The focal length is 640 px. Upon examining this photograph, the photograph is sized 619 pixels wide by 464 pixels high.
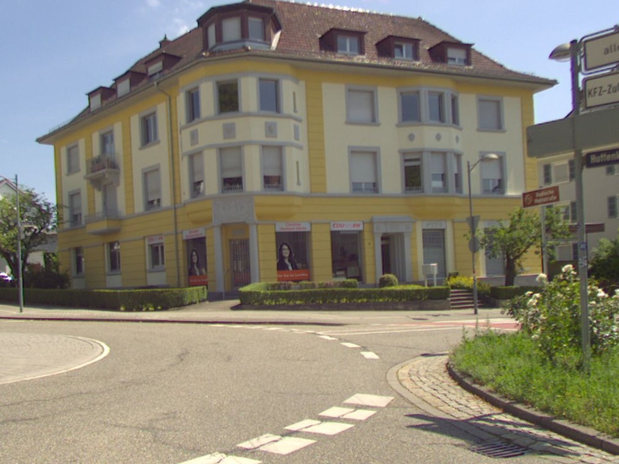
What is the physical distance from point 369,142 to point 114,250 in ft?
52.5

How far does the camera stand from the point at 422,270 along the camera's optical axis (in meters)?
33.9

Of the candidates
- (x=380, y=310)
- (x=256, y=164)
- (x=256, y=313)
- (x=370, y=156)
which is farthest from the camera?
(x=370, y=156)

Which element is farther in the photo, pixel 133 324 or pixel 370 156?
pixel 370 156

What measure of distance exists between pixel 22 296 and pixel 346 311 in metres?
17.5

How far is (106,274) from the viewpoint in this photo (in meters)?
37.1

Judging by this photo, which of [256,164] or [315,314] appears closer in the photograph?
[315,314]

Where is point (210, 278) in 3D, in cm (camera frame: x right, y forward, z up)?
(-468, 3004, -214)

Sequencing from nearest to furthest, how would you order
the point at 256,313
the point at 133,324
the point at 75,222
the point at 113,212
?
the point at 133,324, the point at 256,313, the point at 113,212, the point at 75,222

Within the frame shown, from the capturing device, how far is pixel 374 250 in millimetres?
32535

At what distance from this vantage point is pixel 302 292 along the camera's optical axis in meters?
24.9

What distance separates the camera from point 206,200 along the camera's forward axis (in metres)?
29.5

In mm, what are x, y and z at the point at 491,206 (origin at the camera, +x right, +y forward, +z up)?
(9680, 36440, 1299)

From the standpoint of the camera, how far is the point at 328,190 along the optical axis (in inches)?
1248

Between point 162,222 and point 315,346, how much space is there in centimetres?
2169

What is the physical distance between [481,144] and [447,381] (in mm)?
29817

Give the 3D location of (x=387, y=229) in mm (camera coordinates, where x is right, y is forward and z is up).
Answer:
(3763, 32766, 82)

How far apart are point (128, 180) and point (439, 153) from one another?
16722mm

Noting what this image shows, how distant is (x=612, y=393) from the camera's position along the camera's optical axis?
261 inches

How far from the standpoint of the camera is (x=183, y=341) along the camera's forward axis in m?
13.9

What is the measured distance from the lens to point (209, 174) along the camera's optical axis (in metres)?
29.4

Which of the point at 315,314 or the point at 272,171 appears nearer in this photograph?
the point at 315,314

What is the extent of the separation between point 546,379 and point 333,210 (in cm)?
2458
